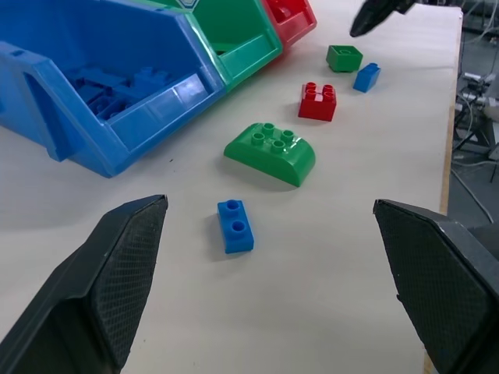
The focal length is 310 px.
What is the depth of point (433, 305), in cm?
7.1
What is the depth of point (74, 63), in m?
0.294
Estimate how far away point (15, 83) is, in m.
0.186
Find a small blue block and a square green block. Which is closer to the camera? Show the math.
Small blue block: at (236, 229), depth ≈ 18.7 cm
Square green block: at (344, 58), depth ≈ 36.2 cm
Comparison: 18.7 < 36.2
Closer to the camera: small blue block
